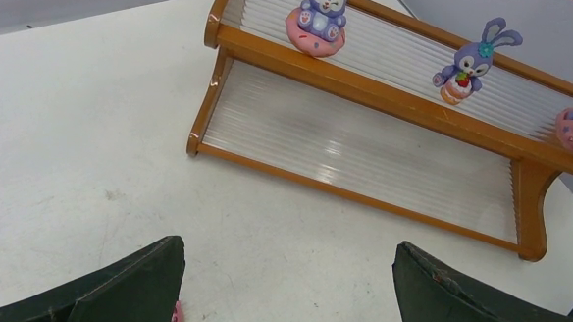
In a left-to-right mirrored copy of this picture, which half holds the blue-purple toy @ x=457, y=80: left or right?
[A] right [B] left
B
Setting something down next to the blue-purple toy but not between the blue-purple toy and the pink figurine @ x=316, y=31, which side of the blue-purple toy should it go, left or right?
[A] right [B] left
A
